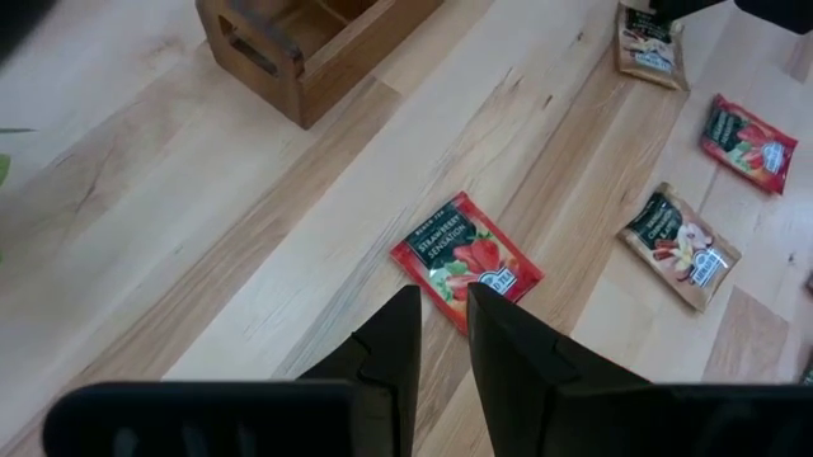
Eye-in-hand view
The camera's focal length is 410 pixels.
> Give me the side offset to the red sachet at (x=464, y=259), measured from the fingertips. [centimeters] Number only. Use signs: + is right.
2.3
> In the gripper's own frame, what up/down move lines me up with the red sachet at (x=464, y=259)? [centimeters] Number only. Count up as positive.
-4.7
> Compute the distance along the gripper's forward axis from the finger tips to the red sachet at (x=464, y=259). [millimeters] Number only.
137
